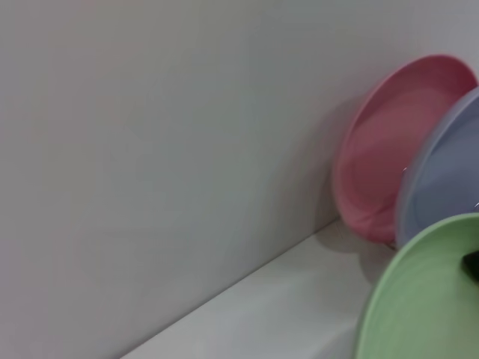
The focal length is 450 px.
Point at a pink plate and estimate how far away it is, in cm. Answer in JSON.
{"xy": [388, 130], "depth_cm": 47.3}
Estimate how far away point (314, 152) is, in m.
0.467
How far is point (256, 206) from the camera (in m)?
0.454
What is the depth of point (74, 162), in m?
0.317
